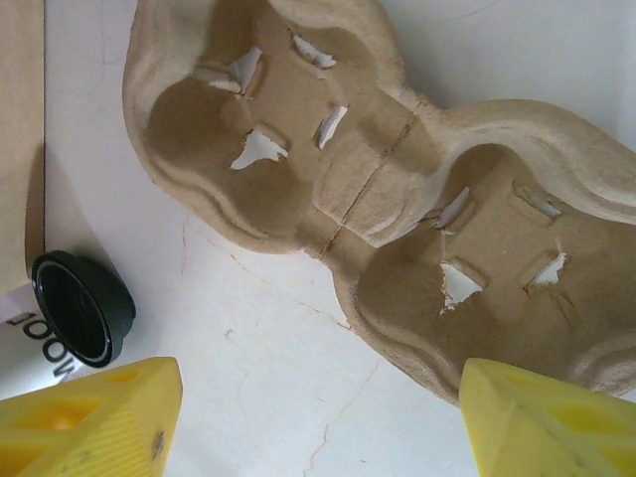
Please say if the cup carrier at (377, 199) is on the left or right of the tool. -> Right.
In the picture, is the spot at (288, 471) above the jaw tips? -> No.
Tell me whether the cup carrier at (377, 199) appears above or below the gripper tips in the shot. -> Above.
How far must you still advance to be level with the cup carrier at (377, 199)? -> 6 centimeters.
